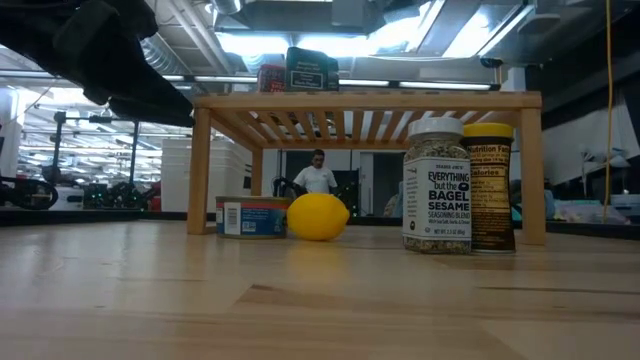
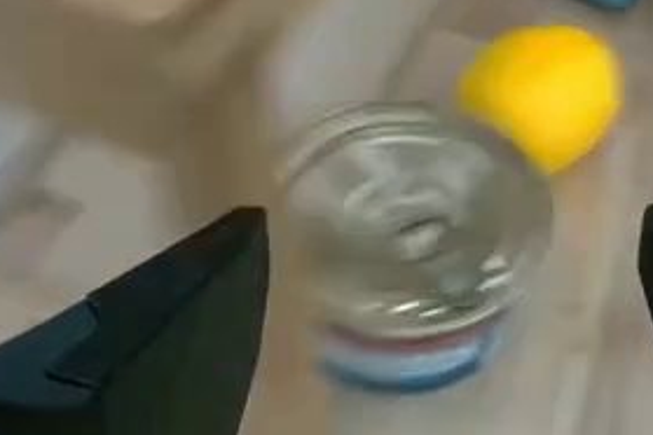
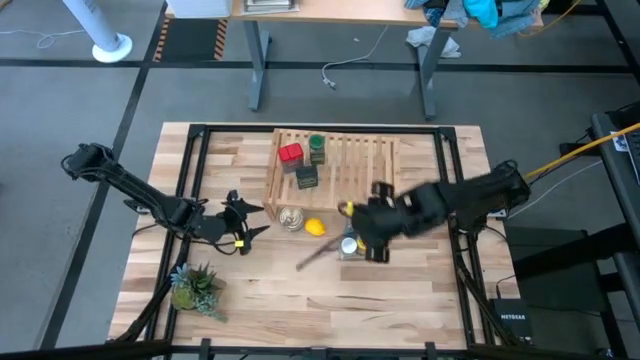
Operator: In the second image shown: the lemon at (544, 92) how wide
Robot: 5.3 cm
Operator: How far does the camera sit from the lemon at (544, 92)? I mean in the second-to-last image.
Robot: 26.2 cm
